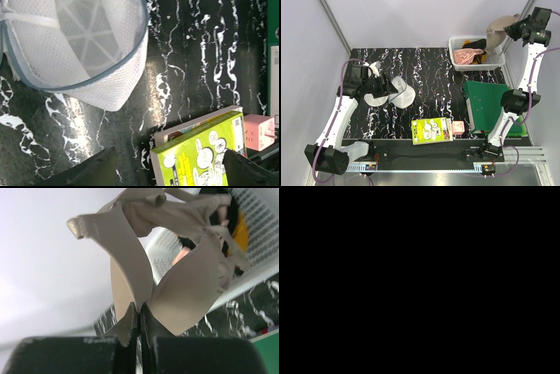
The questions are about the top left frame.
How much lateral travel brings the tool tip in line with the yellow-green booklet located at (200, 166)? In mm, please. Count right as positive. 47
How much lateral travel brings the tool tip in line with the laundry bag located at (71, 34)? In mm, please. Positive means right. -130
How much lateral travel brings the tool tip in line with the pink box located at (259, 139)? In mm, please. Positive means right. 172
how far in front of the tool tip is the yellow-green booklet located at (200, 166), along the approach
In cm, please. 12.0
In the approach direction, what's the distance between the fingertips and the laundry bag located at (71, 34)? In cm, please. 19.4
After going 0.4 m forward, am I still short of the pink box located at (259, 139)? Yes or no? no
